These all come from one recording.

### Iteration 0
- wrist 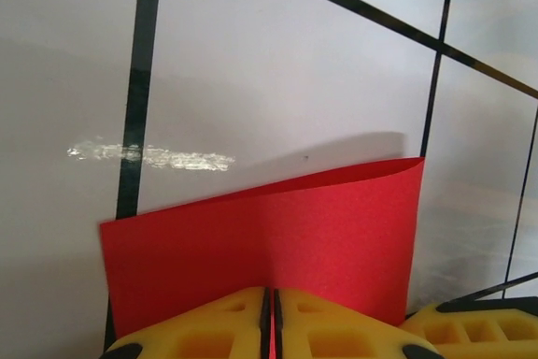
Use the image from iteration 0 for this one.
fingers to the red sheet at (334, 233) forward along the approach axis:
0.6 inches

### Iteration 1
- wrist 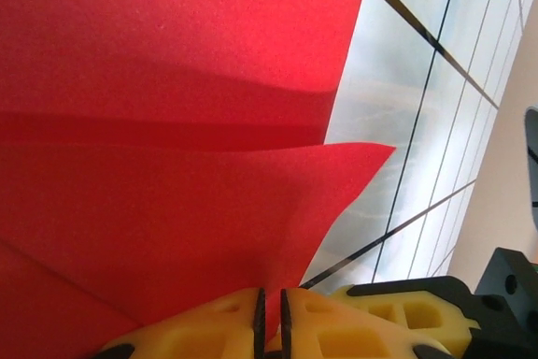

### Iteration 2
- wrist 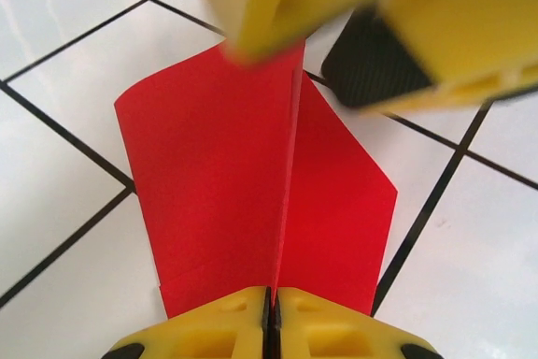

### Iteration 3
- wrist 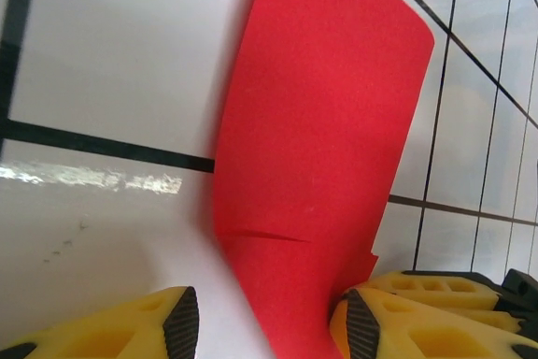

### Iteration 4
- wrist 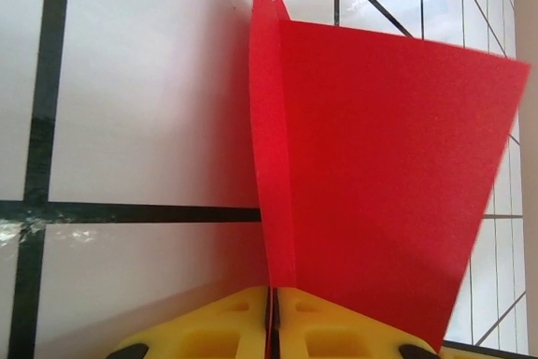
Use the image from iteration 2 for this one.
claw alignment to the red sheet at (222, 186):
Left 0.8 inches and up 0.0 inches
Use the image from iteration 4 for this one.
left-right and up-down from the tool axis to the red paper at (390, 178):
Right 1.3 inches and up 1.0 inches
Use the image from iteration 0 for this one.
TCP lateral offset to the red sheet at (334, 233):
Right 0.7 inches
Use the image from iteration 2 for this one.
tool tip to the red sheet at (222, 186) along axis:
2.4 inches
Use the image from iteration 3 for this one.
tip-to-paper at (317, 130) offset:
Right 0.6 inches, up 1.0 inches and forward 2.2 inches
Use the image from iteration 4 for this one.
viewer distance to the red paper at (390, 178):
4.0 inches
